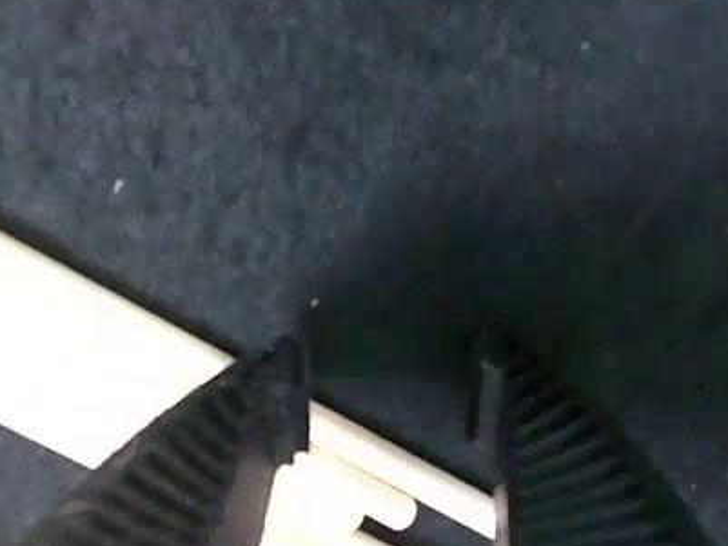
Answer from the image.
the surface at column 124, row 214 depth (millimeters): 117
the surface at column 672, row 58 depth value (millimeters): 103
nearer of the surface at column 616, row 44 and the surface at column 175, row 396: surface at column 616, row 44
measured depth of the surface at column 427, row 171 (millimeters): 111
